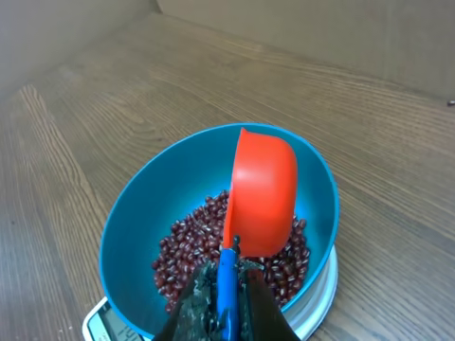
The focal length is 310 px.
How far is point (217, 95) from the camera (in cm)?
49.8
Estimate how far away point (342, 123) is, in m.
0.38
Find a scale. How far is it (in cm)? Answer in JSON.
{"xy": [104, 323], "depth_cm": 27.2}
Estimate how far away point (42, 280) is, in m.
0.35
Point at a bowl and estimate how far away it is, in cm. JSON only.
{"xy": [185, 175], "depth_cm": 28.0}
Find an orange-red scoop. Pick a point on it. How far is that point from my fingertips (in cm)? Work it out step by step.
Where the fingertips would meet: at (235, 282), depth: about 9.5 cm
Orange-red scoop: at (264, 169), depth: about 14.1 cm
Ahead = object depth - fingertip depth = 14.1 - 9.5 = 4.6 cm
Right of the fingertips: about 1.3 cm
Down from the fingertips: about -3.5 cm
Straight-line distance = sqrt(ahead^2 + right^2 + down^2) = sqrt(4.6^2 + 1.3^2 + (-3.5)^2) = 5.9 cm
